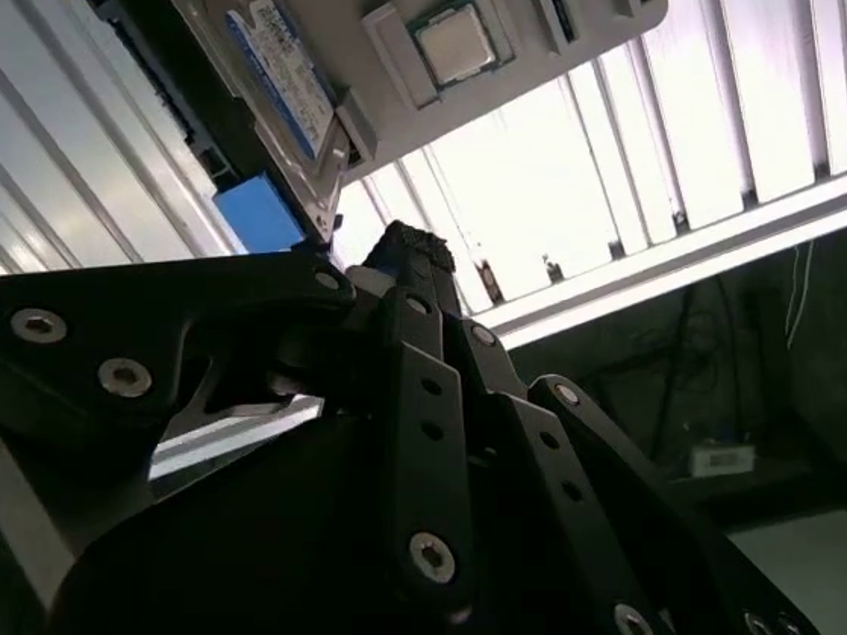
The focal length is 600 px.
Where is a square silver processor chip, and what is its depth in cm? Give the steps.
Position in the image: (455, 41)
Opposite edges: (441, 13), (470, 76)
Size in pixels = √((470 − 441)² + (76 − 13)²) = 69 px
True size ≈ 3.4 cm
Distance from the camera = focal length × true size ÷ size in pixels = 600 × 3.4 ÷ 69 = 29.6 cm
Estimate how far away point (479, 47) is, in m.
0.298
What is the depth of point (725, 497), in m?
1.602
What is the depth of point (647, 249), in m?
0.373
